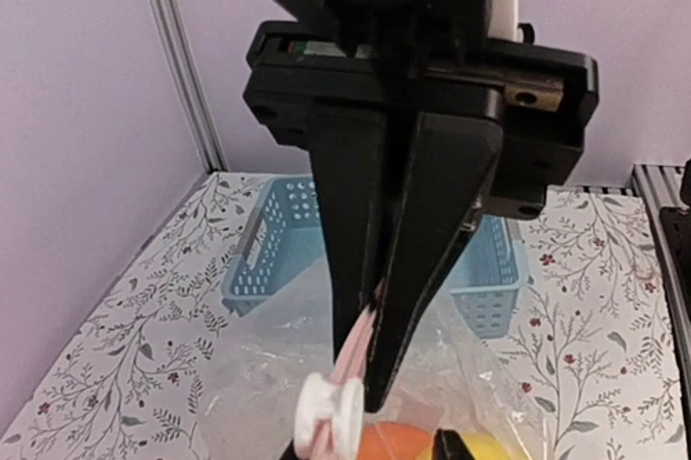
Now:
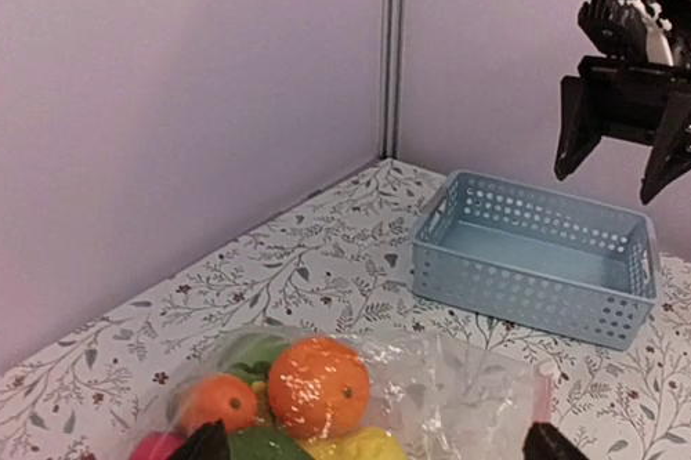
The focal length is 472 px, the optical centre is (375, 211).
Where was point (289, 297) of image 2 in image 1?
[138, 386]
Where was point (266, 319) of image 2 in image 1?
[122, 420]
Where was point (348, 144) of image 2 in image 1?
[165, 175]
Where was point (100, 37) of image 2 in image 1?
out of view
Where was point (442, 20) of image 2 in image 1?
[220, 8]
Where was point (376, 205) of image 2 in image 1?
[206, 237]
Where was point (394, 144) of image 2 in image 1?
[217, 153]
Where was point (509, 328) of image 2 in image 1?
hidden
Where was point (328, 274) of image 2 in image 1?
[170, 344]
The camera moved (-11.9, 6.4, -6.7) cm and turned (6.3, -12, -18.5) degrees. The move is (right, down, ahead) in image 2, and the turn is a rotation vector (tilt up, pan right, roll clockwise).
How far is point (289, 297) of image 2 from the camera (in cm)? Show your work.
Same point in image 1: (138, 386)
Lens distortion: too large to triangulate
Depth by eye: about 54.9 cm
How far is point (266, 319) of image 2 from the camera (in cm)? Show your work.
Same point in image 1: (122, 420)
Lens distortion: too large to triangulate
Depth by eye: about 51.4 cm
